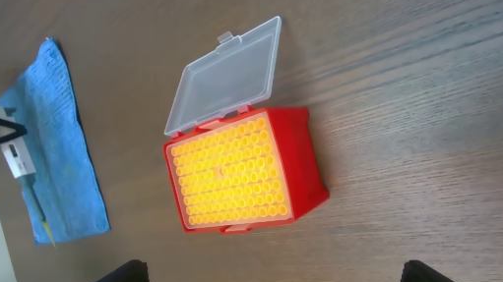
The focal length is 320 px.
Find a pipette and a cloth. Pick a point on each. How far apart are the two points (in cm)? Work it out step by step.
Pipette: pixel (18, 159), depth ~ 53.2 cm
Cloth: pixel (64, 143), depth ~ 52.1 cm
Difference across the image ~ 8.9 cm
Depth difference = 53.2 - 52.1 = 1.1 cm
Straight-line distance = sqrt(difference across the image**2 + depth difference**2) = sqrt(8.9**2 + 1.1**2) = 9.0 cm
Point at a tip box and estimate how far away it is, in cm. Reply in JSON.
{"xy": [241, 174], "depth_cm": 24.9}
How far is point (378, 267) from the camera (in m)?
0.257
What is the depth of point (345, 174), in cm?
26.0
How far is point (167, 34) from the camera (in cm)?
35.2
